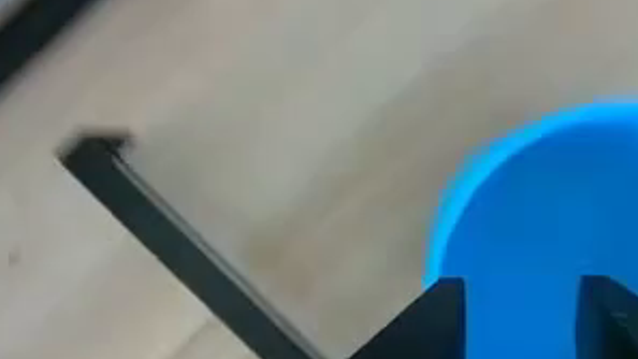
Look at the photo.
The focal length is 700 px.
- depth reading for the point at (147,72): 16 in
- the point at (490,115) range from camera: 15 in
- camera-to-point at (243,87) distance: 16 in
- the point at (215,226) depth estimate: 16 in
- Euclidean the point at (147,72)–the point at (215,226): 4 in
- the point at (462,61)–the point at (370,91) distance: 2 in
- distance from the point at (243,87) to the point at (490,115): 5 in
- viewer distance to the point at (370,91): 15 in
